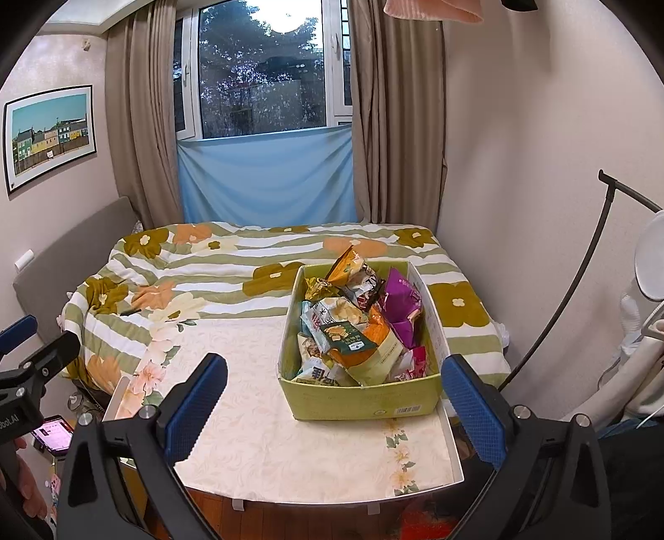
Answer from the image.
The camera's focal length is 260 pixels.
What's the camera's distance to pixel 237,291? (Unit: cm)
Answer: I'd estimate 96.5 centimeters.
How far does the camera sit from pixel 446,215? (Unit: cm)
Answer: 141.3 centimeters.
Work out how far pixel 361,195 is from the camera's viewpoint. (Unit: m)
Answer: Estimated at 1.479 meters.
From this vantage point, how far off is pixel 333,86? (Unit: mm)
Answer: I'd estimate 1348 millimeters.
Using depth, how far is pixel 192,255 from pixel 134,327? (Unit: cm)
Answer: Around 48.7 centimeters, point to point.
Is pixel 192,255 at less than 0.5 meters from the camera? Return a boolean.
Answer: false
